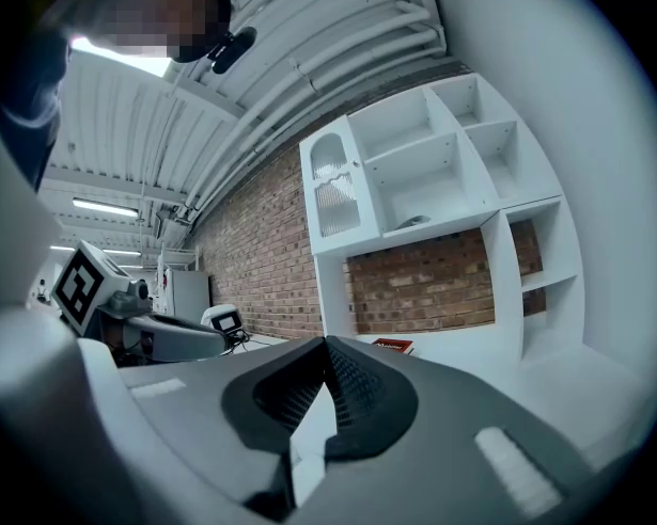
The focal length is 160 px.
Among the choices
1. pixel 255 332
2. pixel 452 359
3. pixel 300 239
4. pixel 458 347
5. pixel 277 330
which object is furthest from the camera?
pixel 255 332

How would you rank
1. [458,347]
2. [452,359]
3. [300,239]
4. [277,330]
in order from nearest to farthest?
1. [452,359]
2. [458,347]
3. [300,239]
4. [277,330]

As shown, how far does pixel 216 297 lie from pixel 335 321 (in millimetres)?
1967

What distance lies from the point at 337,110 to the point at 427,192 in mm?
1051

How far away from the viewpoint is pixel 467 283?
610 millimetres

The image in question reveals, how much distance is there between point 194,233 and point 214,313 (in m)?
2.63

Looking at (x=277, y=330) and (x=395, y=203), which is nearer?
(x=395, y=203)

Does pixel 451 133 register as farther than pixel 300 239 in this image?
No

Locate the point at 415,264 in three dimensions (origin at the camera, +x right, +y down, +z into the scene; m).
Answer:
(0.425, 0.010, 0.742)

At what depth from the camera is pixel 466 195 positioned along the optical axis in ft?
1.75

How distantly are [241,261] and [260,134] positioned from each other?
1.24 metres

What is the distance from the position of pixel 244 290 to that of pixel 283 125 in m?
1.59

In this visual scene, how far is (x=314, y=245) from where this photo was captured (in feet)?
2.22

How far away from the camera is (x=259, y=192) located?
1451 millimetres

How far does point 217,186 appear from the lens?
5.572 feet

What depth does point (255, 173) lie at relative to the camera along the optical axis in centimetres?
152.6

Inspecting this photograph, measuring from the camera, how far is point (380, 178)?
68.2cm

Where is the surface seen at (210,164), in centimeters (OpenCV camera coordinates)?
(-125.4, -103.4, 132.8)

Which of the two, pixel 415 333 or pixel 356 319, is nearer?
pixel 415 333

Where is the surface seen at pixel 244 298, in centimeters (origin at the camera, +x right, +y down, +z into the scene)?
(-85.3, 36.8, 151.5)

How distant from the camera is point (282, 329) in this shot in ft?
3.94

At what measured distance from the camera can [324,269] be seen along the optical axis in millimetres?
721

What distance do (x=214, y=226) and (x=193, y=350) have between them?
256.4cm
